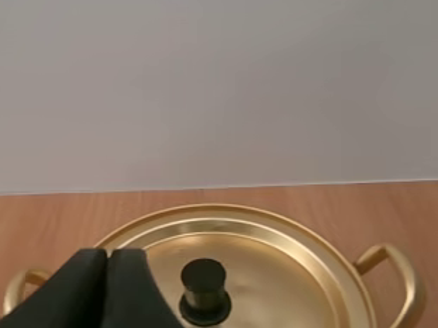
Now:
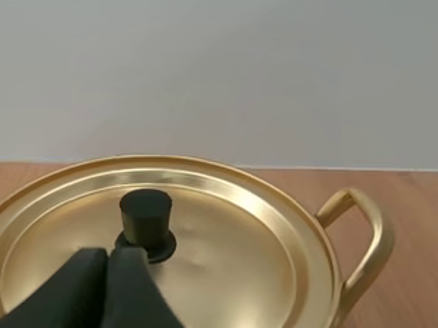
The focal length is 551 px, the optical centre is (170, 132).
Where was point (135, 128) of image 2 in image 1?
[185, 158]
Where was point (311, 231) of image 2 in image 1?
[352, 281]
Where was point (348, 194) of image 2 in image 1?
[383, 249]
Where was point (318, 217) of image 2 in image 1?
[358, 266]
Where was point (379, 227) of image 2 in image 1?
[412, 286]
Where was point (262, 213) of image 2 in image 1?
[307, 261]
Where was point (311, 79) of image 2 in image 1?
[350, 104]
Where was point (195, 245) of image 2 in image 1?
[248, 303]
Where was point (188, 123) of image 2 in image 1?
[234, 150]
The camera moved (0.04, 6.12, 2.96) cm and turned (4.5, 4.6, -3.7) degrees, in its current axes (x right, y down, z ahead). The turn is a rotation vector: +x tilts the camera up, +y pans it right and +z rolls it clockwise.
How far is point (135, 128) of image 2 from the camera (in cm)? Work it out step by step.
Same point in image 1: (185, 158)
Lens distortion: small
Without the rotation = (185, 158) rotated by (-4.5, -4.6, 3.7) degrees = (138, 201)
Disparity in y = 201 − 128 = 73 px
Pixels from centre = 201 − 132 = 69 px
Depth = (focal length × move down − pixels from centre × move ahead) / disparity = (551 × 6.12 − 69 × 2.96) / 73 = (3372.12 − 204.24) / 73 = 3167.88 / 73 = 43.4 cm
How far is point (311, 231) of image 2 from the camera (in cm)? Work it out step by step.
Same point in image 1: (352, 281)
Lens distortion: small
Without the rotation = (352, 281) rotated by (-4.5, -4.6, 3.7) degrees = (297, 335)
Disparity in y = 335 − 231 = 104 px
Pixels from centre = 335 − 132 = 203 px
Depth = (focal length × move down − pixels from centre × move ahead) / disparity = (551 × 6.12 − 203 × 2.96) / 104 = (3372.12 − 600.88) / 104 = 2771.24 / 104 = 26.6 cm
